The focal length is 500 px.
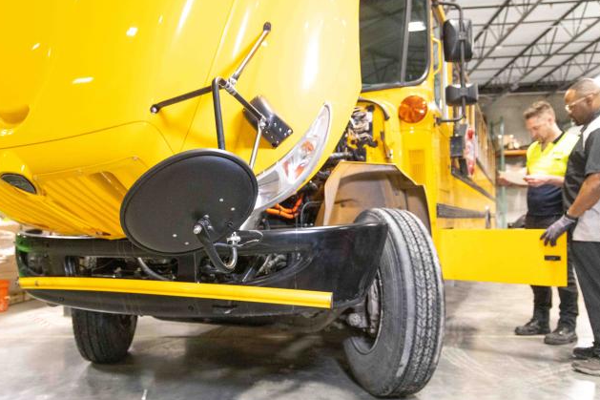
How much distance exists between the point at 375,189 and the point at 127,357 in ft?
6.43

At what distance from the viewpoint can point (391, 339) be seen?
211cm

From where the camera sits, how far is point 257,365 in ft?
9.76

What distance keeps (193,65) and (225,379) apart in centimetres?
181

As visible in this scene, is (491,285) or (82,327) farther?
(491,285)

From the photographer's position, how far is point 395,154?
297 centimetres

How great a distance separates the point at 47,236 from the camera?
2173 millimetres

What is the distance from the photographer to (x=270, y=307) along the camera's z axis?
1826 millimetres

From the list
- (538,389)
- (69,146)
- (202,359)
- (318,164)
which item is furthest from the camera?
(202,359)

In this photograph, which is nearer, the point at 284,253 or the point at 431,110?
the point at 284,253

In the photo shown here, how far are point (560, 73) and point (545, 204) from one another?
60.5 ft

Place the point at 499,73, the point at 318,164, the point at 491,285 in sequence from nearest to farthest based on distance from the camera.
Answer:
the point at 318,164
the point at 491,285
the point at 499,73

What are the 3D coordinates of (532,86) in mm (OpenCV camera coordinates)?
(9545, -4656, 20883)

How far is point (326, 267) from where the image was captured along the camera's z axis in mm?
1801

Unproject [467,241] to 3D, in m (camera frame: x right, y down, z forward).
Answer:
(0.99, 0.24, 2.98)

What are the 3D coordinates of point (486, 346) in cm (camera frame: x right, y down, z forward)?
(129, 101, 349)

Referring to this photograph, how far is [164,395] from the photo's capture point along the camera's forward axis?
247cm

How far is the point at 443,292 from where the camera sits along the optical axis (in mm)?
2107

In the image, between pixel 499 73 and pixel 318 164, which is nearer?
pixel 318 164

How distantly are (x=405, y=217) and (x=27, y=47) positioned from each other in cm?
159

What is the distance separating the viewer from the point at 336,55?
1.84 metres

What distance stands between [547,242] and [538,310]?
55.4 inches

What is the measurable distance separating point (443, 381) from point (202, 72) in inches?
81.1
